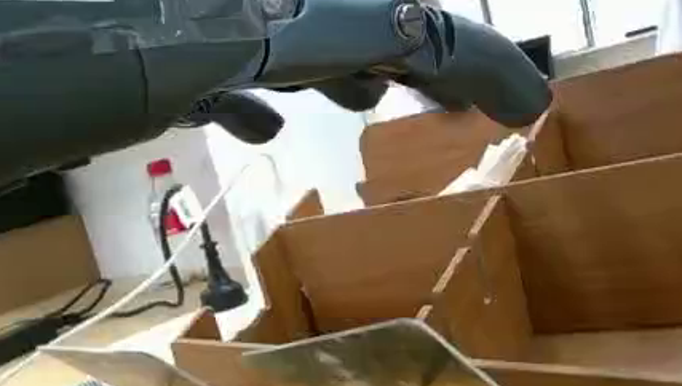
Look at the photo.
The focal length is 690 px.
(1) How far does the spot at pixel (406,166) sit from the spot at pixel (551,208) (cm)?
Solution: 7.8
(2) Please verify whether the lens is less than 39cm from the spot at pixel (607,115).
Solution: yes
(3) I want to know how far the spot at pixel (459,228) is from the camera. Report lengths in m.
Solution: 0.215
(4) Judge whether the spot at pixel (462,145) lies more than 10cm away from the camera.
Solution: yes
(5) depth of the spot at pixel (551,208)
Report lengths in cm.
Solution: 20.0
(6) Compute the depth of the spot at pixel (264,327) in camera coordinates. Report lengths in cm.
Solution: 23.7
